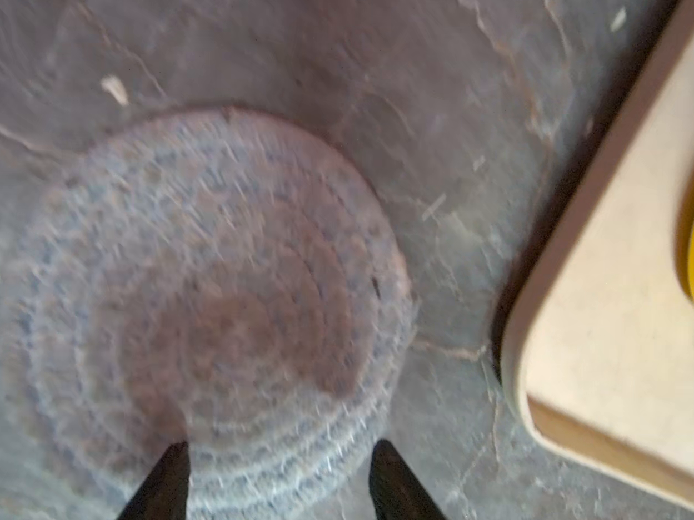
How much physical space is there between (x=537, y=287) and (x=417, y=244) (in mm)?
38

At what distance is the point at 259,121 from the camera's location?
0.291 feet

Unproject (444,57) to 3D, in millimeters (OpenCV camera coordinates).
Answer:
(25, -51, 105)

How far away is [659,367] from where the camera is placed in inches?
6.74

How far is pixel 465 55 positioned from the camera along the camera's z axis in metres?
0.108

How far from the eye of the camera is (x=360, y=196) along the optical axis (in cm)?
10.5

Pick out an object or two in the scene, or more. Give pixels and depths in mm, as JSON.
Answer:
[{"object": "grey-blue coaster", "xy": [212, 294], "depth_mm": 93}]

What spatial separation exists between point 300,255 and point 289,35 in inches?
2.00

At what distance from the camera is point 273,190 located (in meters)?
0.094

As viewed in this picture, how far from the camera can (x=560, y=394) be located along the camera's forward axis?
15.3 cm

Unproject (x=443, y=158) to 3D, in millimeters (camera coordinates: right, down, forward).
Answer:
(26, -27, 113)

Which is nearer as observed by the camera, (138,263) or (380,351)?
(138,263)

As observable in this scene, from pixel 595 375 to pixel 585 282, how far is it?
3.7cm

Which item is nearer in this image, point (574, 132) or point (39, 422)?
point (39, 422)

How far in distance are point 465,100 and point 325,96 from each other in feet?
0.135

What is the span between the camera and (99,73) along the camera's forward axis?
0.072 m

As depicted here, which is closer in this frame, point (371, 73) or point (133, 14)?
point (133, 14)

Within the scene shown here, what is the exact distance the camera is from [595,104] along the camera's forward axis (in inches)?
5.13
